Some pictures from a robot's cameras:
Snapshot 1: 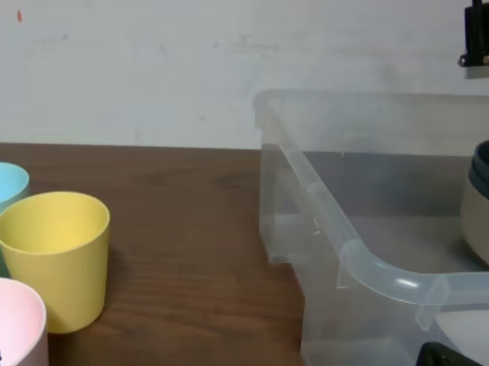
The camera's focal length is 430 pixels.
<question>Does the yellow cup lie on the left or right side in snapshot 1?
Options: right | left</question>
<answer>left</answer>
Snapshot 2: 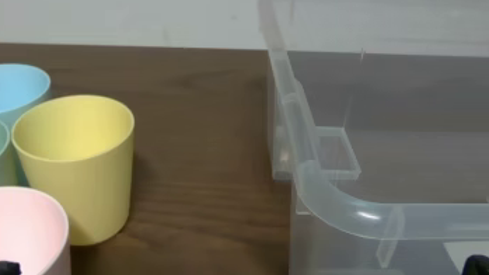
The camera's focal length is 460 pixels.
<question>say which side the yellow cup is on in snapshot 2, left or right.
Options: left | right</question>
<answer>left</answer>
